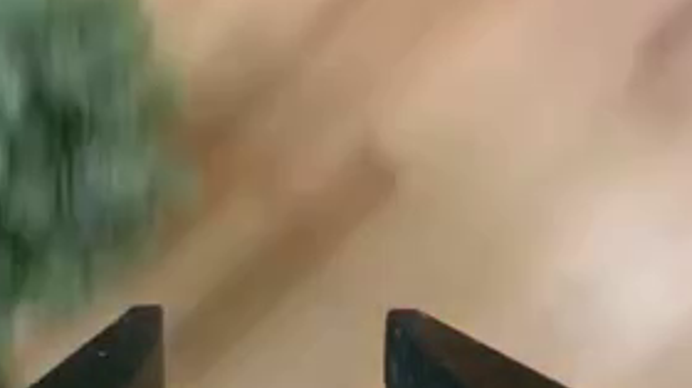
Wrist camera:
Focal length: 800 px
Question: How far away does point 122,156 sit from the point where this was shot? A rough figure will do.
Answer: Point 122,156 sits about 0.25m away.

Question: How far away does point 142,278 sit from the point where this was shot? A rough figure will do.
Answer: Point 142,278 sits about 0.35m away.

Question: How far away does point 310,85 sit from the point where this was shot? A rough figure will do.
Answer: Point 310,85 sits about 0.34m away.

